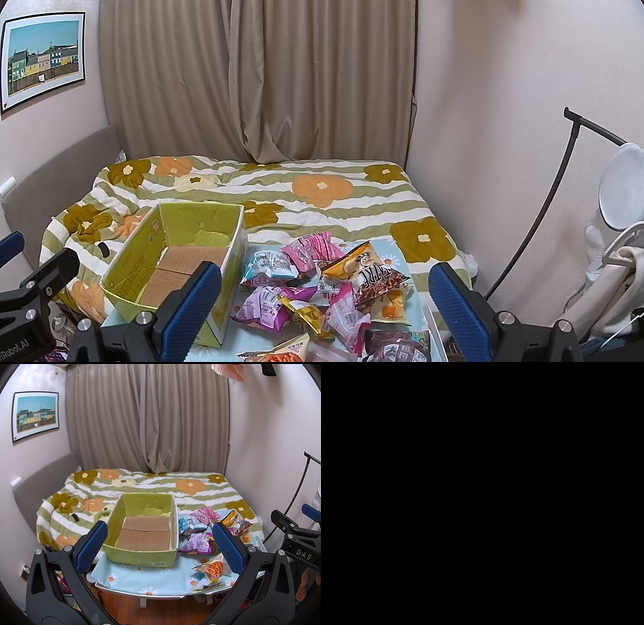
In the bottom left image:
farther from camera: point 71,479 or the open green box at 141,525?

point 71,479

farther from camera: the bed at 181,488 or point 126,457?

point 126,457

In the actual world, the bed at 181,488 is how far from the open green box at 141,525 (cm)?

71.3 cm

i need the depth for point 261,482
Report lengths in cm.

84.6 cm

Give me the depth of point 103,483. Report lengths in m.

1.233 m

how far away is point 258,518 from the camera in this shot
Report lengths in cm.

86.2 cm

